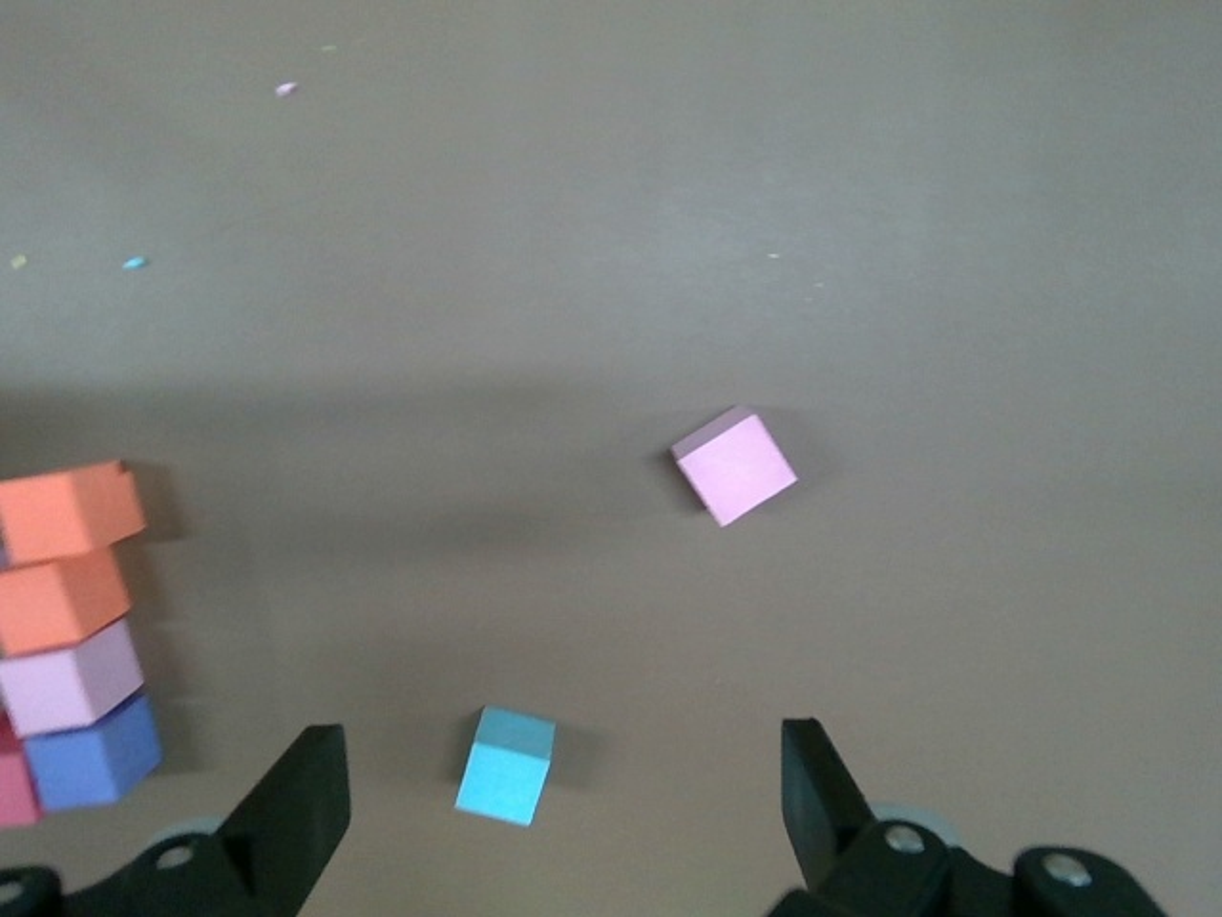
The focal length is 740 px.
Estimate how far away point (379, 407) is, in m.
0.574
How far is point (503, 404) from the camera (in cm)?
57.4
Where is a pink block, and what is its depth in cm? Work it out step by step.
Position in the image: (62, 688)
Edges: (61, 650), (86, 724)
Size in pixels = √((86 - 61)² + (724 - 650)²) = 78 px
Actual size ≈ 6.1 cm
Distance from the camera = focal length × actual size / size in pixels = 740 × 6.1 / 78 = 57.9 cm
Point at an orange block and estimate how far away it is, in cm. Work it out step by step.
Position in the image: (62, 514)
Edges: (62, 472), (77, 553)
Size in pixels = √((77 - 62)² + (553 - 472)²) = 82 px
Actual size ≈ 5.9 cm
Distance from the camera = focal length × actual size / size in pixels = 740 × 5.9 / 82 = 53.2 cm
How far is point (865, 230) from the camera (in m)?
0.551
